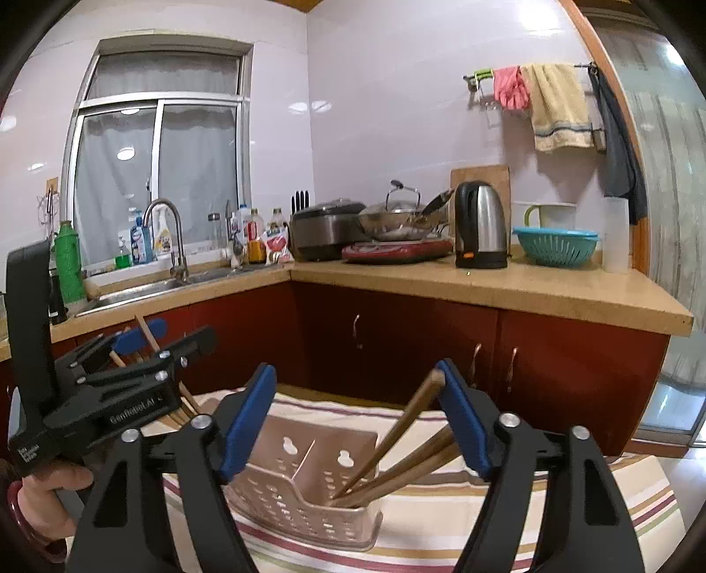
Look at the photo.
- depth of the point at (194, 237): 1.32 m
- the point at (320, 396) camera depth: 0.53 m
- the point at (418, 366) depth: 0.64 m
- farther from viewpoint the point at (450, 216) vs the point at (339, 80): the point at (339, 80)
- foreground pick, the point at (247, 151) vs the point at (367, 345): the point at (367, 345)
